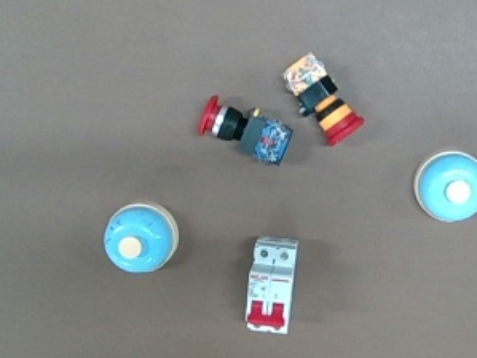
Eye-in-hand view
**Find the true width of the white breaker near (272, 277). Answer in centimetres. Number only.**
4

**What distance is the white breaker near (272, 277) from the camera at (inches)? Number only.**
20

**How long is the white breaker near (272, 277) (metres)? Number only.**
0.08

